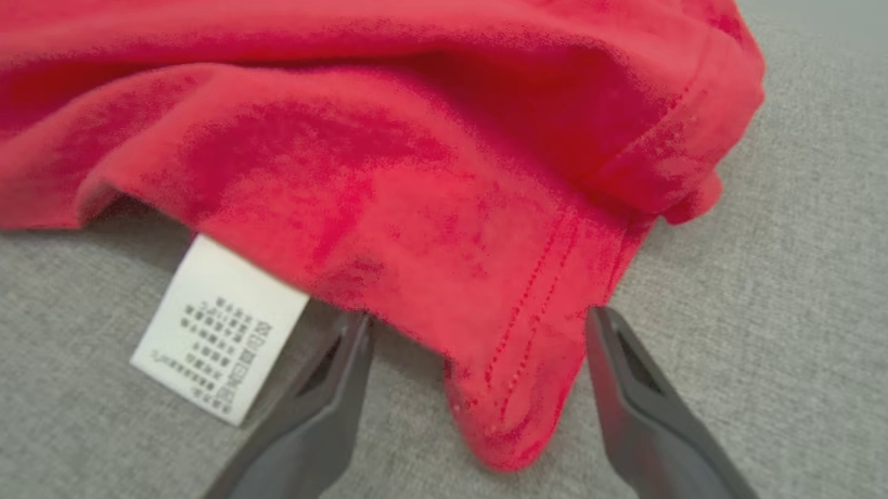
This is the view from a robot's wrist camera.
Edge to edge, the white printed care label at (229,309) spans 3 centimeters.
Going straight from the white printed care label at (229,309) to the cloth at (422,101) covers 6 centimeters.
